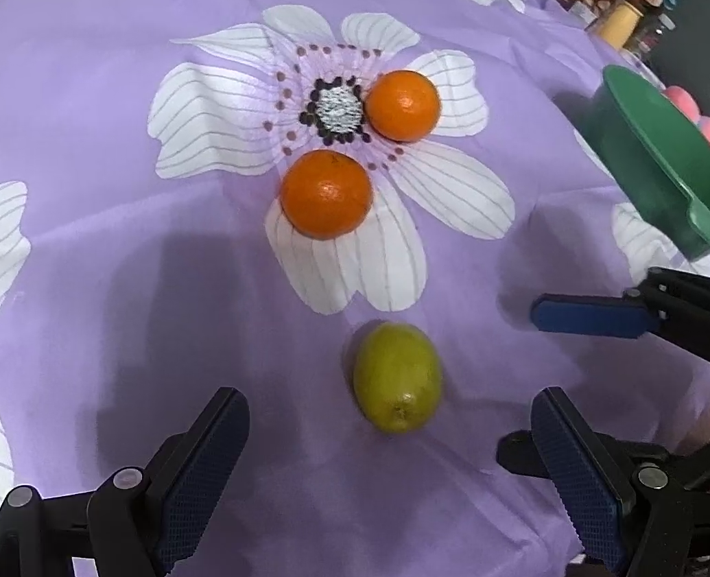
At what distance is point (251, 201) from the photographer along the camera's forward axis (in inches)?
6.91

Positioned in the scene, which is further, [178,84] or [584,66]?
[584,66]

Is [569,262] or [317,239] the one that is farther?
[569,262]

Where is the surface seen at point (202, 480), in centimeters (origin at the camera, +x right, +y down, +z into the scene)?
(-3.5, 4.3, 8.4)

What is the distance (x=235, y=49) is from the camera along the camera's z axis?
0.21m

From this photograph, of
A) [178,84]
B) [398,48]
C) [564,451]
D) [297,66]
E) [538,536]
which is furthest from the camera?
[398,48]

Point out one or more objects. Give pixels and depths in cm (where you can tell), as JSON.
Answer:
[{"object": "green lemon", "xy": [398, 379], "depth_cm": 14.5}, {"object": "green bowl", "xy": [667, 165]}, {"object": "purple cloth", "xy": [88, 96], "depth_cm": 18.3}]

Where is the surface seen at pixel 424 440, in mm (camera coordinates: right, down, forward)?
(26, 59, 154)

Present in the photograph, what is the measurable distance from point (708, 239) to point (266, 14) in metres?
0.35

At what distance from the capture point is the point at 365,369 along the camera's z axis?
5.90 inches

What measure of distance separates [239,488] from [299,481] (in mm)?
20

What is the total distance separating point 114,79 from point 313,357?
0.19 metres

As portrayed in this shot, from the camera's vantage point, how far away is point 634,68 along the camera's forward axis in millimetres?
625

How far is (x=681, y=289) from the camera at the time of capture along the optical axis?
152 mm

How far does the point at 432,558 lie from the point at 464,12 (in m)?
0.50

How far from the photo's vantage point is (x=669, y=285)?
0.16 metres

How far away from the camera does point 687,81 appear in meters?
0.60

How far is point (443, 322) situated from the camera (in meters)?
0.20
